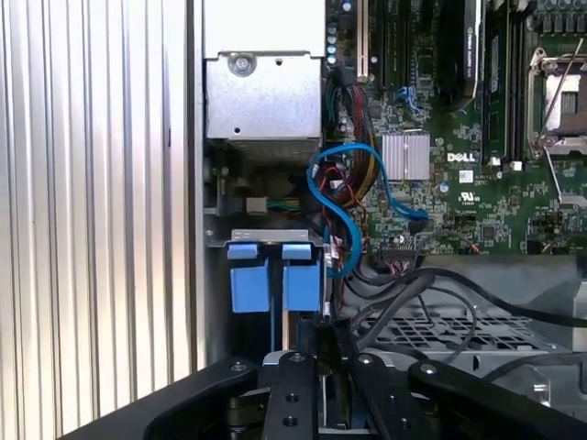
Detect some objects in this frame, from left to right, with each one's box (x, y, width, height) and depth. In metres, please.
1. corrugated metal panel: [0, 0, 190, 440], 0.368 m
2. blue plastic latch: [227, 244, 32, 16], 0.204 m
3. blue plastic latch: [230, 259, 40, 55], 0.210 m
4. blue plastic latch: [282, 244, 39, 68], 0.209 m
5. black cable: [330, 279, 10, 41], 0.282 m
6. black cable: [344, 277, 50, 24], 0.344 m
7. black cable: [350, 284, 56, 48], 0.354 m
8. black cable: [353, 261, 45, 26], 0.342 m
9. black cable: [357, 276, 78, 75], 0.356 m
10. green motherboard: [364, 0, 223, 254], 0.343 m
11. black cable: [371, 343, 58, 18], 0.259 m
12. silver heatsink: [382, 133, 49, 48], 0.336 m
13. black cable: [411, 229, 63, 39], 0.344 m
14. black cable: [429, 286, 49, 78], 0.269 m
15. black graphics card: [437, 0, 47, 112], 0.278 m
16. black cable: [482, 353, 105, 29], 0.233 m

